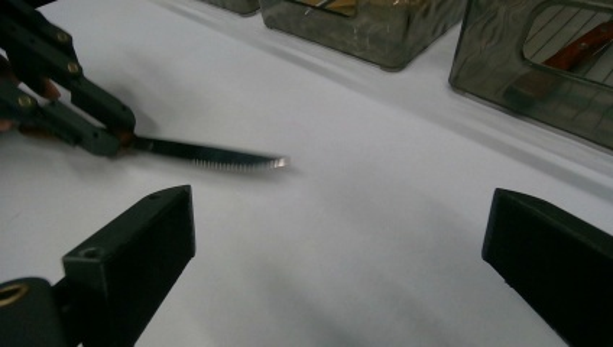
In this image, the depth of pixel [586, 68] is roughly 0.191 metres.
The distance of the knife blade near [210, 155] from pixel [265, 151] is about 0.032 metres.
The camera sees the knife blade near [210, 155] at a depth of 0.184 metres.
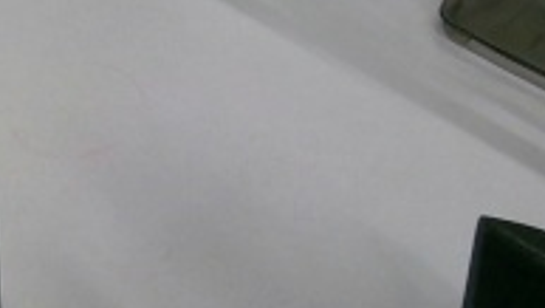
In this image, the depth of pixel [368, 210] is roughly 0.157 metres.
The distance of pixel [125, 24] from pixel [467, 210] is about 0.118 metres.
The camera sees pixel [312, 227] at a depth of 0.152 metres.
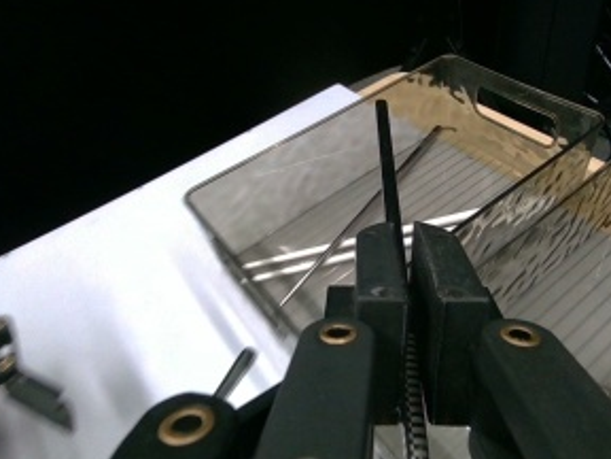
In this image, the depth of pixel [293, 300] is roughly 0.339 metres.
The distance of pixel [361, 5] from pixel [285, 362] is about 1.068 metres.
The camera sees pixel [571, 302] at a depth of 0.288 metres.
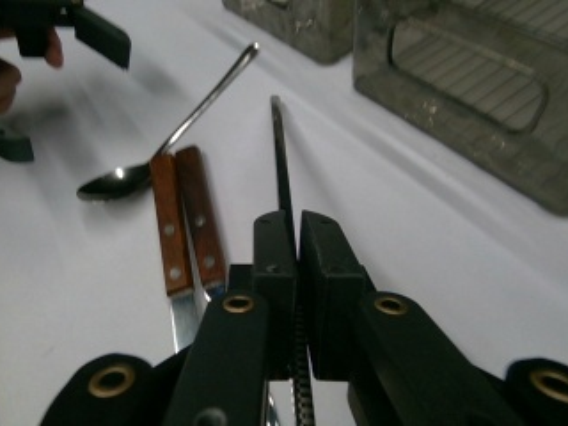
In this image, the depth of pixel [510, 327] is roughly 0.167 metres.
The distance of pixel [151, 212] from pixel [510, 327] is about 0.191 metres.
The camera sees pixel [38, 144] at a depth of 0.283 metres.
